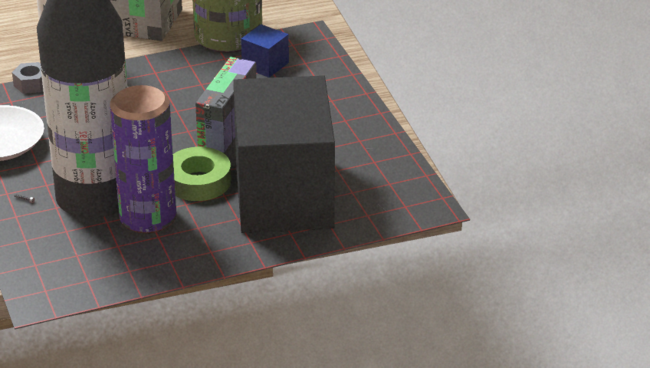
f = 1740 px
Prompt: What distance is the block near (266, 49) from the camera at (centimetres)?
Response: 180 centimetres

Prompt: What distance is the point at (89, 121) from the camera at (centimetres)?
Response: 156 centimetres

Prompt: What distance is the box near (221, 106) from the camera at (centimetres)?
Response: 165 centimetres

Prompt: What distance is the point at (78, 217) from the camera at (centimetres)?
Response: 163 centimetres

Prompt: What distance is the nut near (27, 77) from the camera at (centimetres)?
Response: 179 centimetres

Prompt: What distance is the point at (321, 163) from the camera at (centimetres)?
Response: 157 centimetres

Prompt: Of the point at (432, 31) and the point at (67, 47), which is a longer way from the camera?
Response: the point at (432, 31)

